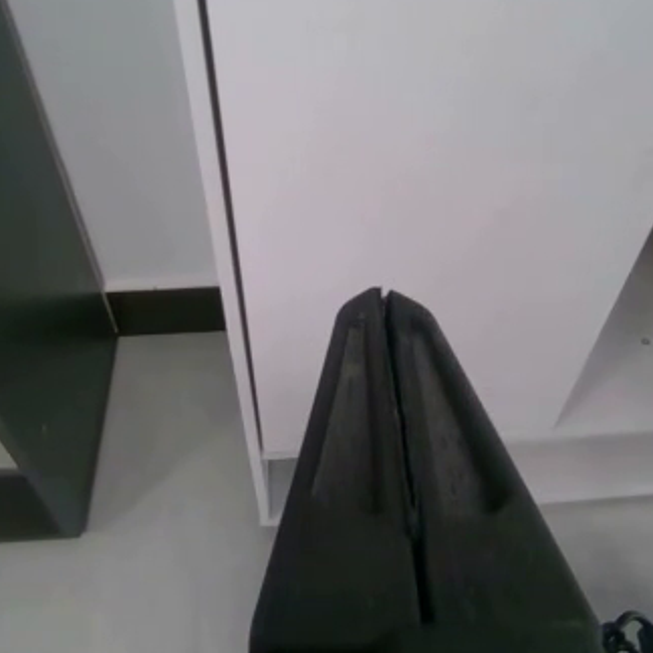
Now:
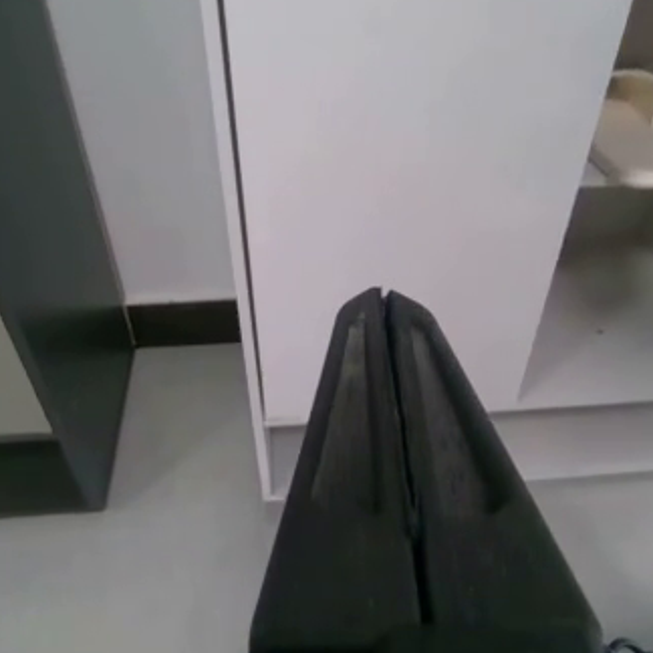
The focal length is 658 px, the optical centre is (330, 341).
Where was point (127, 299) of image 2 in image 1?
[107, 285]
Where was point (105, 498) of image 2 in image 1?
[85, 520]
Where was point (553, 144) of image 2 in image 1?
[635, 156]
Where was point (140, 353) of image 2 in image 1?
[123, 343]
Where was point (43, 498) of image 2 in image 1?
[15, 521]
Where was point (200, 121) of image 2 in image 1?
[185, 85]
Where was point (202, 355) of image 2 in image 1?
[193, 345]
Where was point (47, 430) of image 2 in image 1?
[11, 461]
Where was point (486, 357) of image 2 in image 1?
[522, 388]
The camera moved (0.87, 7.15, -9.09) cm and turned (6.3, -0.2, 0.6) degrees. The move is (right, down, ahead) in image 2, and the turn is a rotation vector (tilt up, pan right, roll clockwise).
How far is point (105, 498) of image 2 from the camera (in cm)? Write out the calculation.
In image 1: (85, 520)
Lens distortion: small
Corrected for the turn = (85, 520) rotated by (-6.3, 0.2, -0.6) degrees = (81, 603)
Parallax in y = 603 - 498 = 105 px
Pixels from centre = 603 - 341 = 262 px
Depth = (focal length * move down - pixels from centre * move ahead) / parallax = (658 * 7.15 - 262 * (-9.09)) / 105 = (4704.7 - (-2381.58)) / 105 = 7086.28 / 105 = 67.5 cm
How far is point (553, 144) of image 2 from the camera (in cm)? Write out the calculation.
In image 1: (635, 156)
Lens distortion: small
Corrected for the turn = (635, 156) rotated by (-6.3, 0.2, -0.6) degrees = (629, 229)
Parallax in y = 229 - 144 = 85 px
Pixels from centre = 229 - 341 = -112 px
Depth = (focal length * move down - pixels from centre * move ahead) / parallax = (658 * 7.15 - (-112) * (-9.09)) / 85 = (4704.7 - 1018.08) / 85 = 3686.62 / 85 = 43.4 cm
